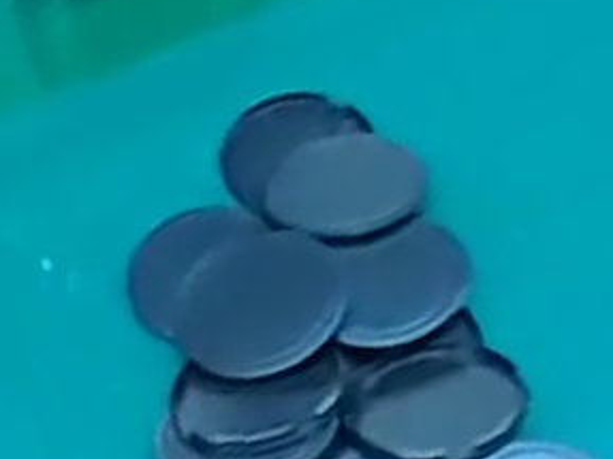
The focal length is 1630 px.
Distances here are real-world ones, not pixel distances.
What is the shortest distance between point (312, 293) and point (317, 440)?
5.6 cm

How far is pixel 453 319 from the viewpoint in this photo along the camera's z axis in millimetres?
481

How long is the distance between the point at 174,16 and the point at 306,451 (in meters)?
0.283

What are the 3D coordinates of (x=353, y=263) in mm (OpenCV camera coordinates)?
(14, 10, 490)

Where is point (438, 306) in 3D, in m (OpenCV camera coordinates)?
(0.039, 0.022, 0.477)

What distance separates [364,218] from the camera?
503 mm

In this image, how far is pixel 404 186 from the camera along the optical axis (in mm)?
510

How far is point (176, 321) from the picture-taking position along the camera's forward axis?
486 millimetres

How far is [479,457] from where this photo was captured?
0.432 meters

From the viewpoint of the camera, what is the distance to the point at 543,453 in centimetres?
43.4

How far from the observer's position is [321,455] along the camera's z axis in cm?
44.6

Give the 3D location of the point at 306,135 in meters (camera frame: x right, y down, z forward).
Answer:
(0.000, -0.031, 0.539)

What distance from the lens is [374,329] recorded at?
473 mm

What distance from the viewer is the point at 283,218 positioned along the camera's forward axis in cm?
50.6
